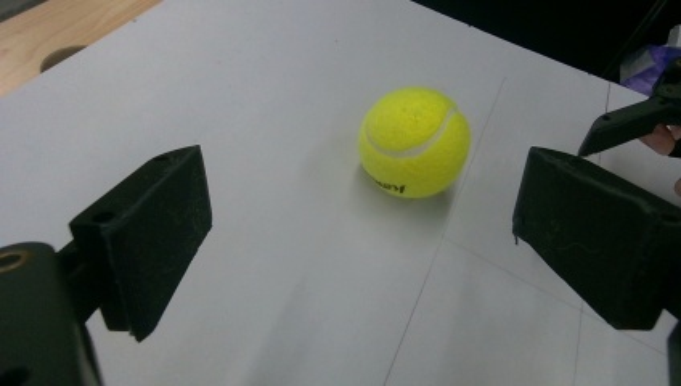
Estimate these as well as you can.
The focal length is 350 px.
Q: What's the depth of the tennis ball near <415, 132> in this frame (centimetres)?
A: 18
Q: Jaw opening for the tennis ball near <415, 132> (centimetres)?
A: 6
